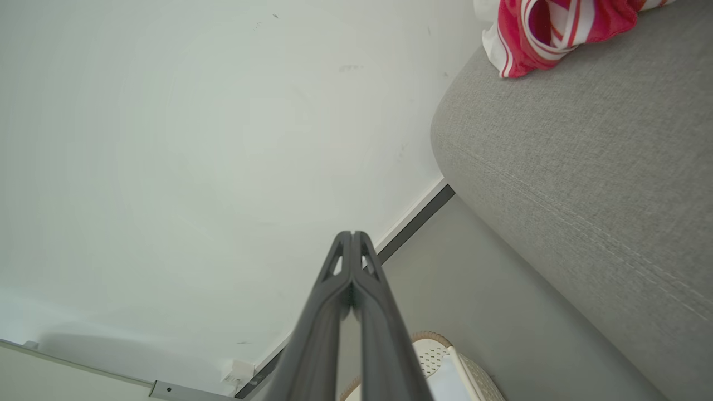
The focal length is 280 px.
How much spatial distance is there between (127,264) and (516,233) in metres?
0.91

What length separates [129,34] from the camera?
475mm

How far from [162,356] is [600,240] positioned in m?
1.24

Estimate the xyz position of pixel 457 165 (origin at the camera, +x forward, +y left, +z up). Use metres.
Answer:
(0.344, -0.127, 0.071)

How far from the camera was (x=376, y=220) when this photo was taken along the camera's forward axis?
78.3cm

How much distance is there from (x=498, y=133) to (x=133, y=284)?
3.154ft

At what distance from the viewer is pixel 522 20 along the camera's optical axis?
0.651ft

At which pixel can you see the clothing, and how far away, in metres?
[551,28], 0.194 metres

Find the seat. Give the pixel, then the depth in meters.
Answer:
(584,167), 0.185 meters

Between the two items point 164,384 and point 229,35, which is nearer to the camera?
point 229,35

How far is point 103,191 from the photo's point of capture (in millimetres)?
615

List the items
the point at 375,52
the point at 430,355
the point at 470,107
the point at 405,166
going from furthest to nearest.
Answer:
1. the point at 405,166
2. the point at 375,52
3. the point at 430,355
4. the point at 470,107

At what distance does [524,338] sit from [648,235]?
15.38 inches

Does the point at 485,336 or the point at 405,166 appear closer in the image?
the point at 485,336

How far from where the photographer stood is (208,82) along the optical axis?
539 millimetres

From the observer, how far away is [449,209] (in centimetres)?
76.0

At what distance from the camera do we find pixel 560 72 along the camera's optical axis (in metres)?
0.22

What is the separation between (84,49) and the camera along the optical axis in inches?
18.56

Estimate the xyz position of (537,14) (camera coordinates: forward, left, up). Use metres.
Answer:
(0.190, -0.133, 0.151)
